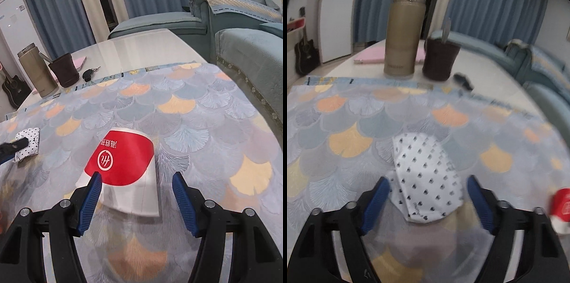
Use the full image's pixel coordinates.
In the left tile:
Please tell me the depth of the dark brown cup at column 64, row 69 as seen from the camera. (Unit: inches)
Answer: ~13.4 in
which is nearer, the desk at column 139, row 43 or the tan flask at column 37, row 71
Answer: the tan flask
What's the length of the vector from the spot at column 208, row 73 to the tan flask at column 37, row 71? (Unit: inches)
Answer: ~18.1 in
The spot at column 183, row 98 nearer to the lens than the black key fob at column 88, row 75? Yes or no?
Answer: yes
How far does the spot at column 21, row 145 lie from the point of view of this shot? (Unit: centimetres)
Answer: ~18.3 cm
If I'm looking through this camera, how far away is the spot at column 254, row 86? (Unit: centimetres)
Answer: ~47.4 cm
